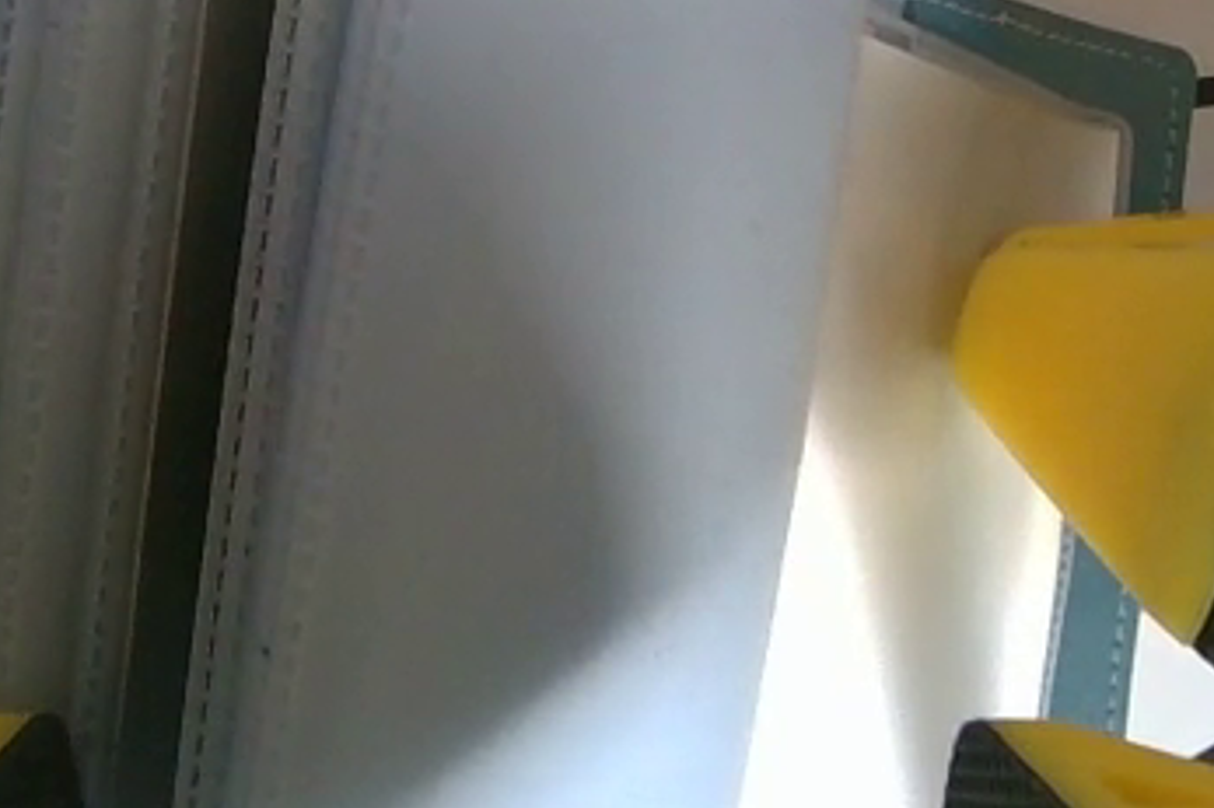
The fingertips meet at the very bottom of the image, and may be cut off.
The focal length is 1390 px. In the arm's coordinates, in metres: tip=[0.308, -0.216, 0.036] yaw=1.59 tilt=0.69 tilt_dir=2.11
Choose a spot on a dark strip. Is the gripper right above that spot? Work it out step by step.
Dark strip: pixel (183, 438)
Going straight down, the gripper lands at: (445, 734)
Error right in the image ≈ -0.016 m
Error up in the image ≈ 0.022 m
Image right, in the arm's axes = (cos(yaw), sin(yaw)) = (cos(1.59), sin(1.59)) = (-0.019, 1.000)
Image up, in the arm's axes = (-sin(yaw), cos(yaw)) = (-1.000, -0.019)
Move = error right * image right + error up * image up = -0.016 * (-0.019, 1.000) + 0.022 * (-1.000, -0.019) = (-0.022, -0.016) m
New position = tip + move = (0.308, -0.216) + (-0.022, -0.016) = (0.286, -0.232) m
Distance to move = sqrt((-0.022)^2 + (-0.016)^2) = 0.027 m
Lined up (within 0.02 m)? 0.027 >= 0.02, so no
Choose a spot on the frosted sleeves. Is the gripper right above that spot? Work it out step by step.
Frosted sleeves: pixel (537, 445)
Going straight down, the gripper lands at: (445, 734)
Error right in the image ≈ 0.007 m
Error up in the image ≈ 0.021 m
Image right, in the arm's axes = (cos(yaw), sin(yaw)) = (cos(1.59), sin(1.59)) = (-0.019, 1.000)
Image up, in the arm's axes = (-sin(yaw), cos(yaw)) = (-1.000, -0.019)
Move = error right * image right + error up * image up = 0.007 * (-0.019, 1.000) + 0.021 * (-1.000, -0.019) = (-0.021, 0.007) m
New position = tip + move = (0.308, -0.216) + (-0.021, 0.007) = (0.287, -0.209) m
Distance to move = sqrt((-0.021)^2 + 0.007^2) = 0.022 m
Lined up (within 0.02 m)? 0.022 >= 0.02, so no
